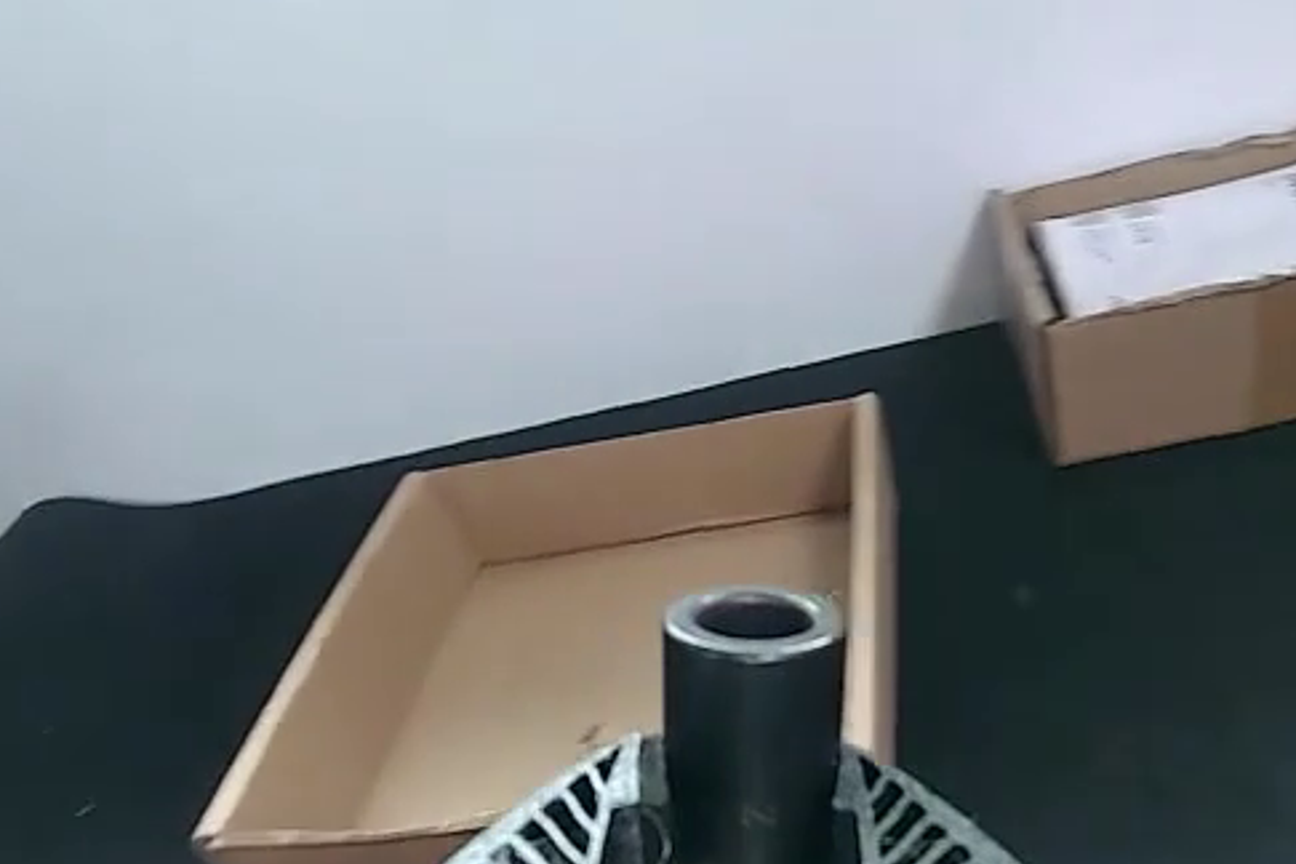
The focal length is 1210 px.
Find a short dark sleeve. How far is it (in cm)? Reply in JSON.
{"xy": [753, 729], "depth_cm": 12.2}
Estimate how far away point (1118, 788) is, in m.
0.29
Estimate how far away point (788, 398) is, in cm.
47.5
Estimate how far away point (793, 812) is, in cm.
12.7
